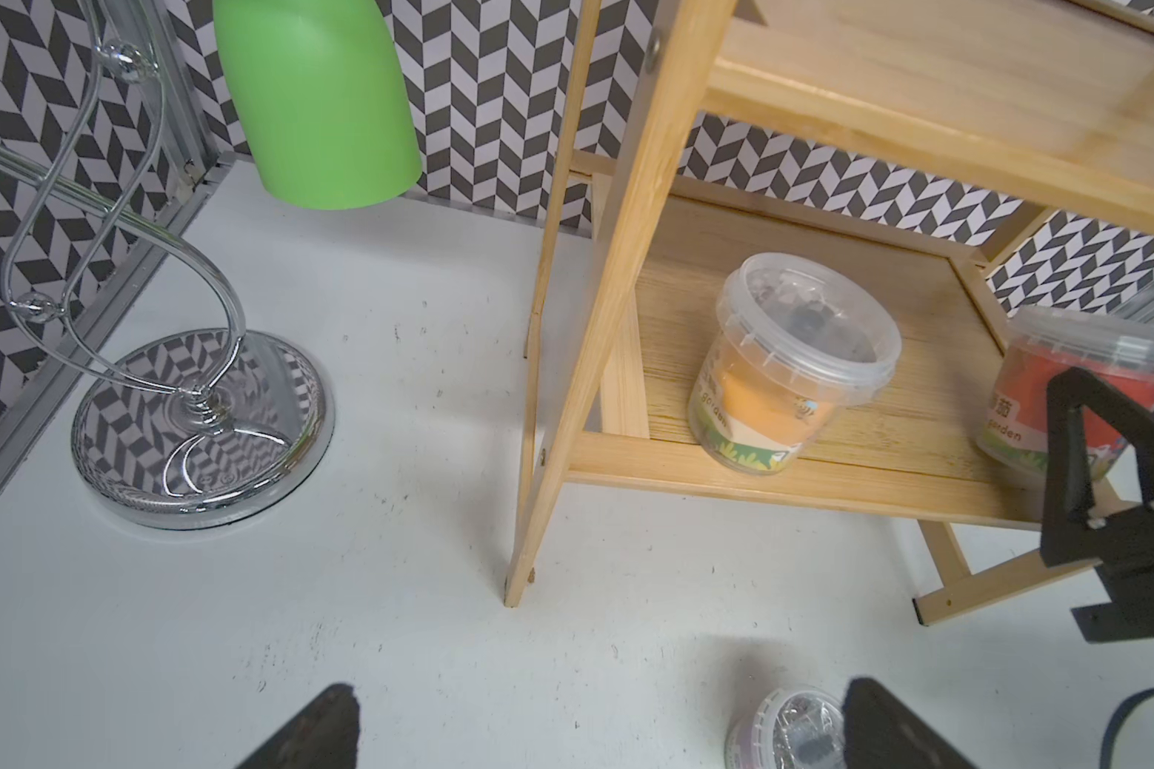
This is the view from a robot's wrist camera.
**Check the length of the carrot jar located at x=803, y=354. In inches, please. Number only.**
3.4

